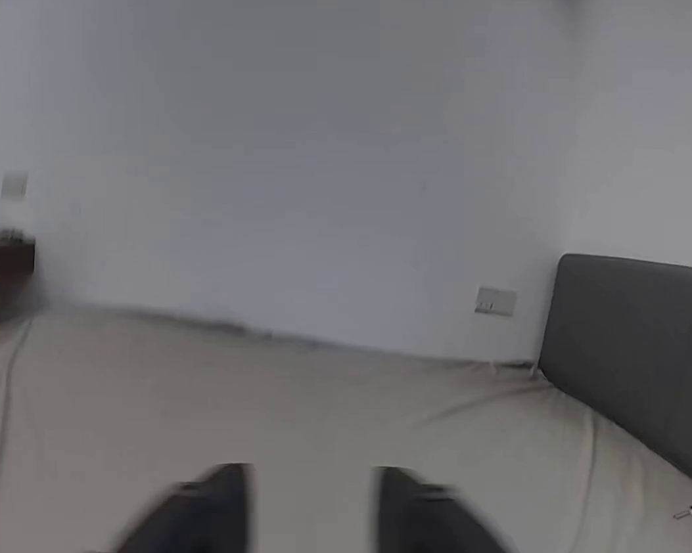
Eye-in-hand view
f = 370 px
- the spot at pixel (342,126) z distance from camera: 1.35 meters
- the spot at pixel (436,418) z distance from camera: 0.89 meters
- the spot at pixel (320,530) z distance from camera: 0.45 meters
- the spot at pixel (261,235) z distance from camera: 1.37 meters
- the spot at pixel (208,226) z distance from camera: 1.35 meters
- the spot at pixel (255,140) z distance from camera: 1.33 meters
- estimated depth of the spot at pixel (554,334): 1.35 meters
